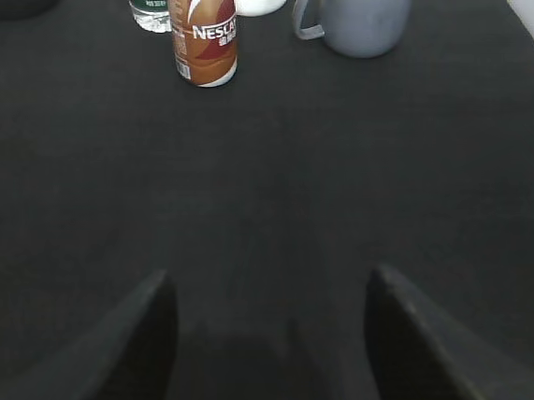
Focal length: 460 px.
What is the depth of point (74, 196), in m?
0.310
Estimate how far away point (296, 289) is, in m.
0.272
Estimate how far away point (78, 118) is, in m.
0.357
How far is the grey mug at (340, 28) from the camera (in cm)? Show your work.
True size ≈ 9.7 cm
Endpoints: (294, 28), (404, 28)
Size in pixels = 404 - 294 = 110 px
Distance = focal length · true size / size in pixels = 460 · 9.7 / 110 = 40.6 cm
